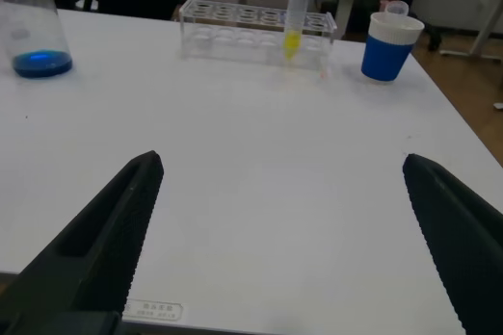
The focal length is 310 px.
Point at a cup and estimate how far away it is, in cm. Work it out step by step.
Pixel: (395, 29)
Edges: (367, 43), (409, 51)
Size in pixels = sqrt((409 - 367)**2 + (51 - 43)**2) = 43 px
Real size ~ 6.3 cm
Distance from the camera = focal length * real size / size in pixels = 310 * 6.3 / 43 = 45.4 cm
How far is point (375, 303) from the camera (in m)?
0.233
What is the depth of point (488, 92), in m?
2.226
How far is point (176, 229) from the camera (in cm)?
26.6
